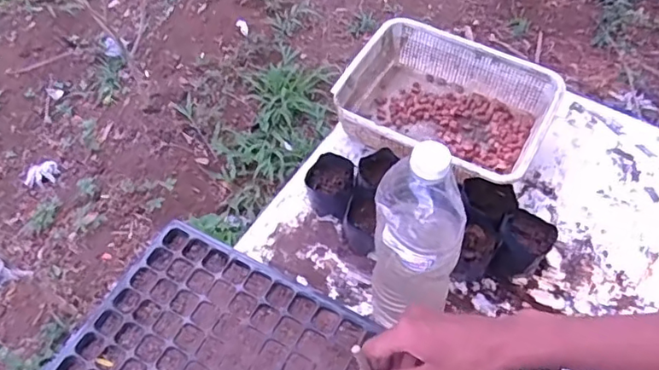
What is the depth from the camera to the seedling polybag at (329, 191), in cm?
77.9
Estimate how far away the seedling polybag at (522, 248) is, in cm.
71.4
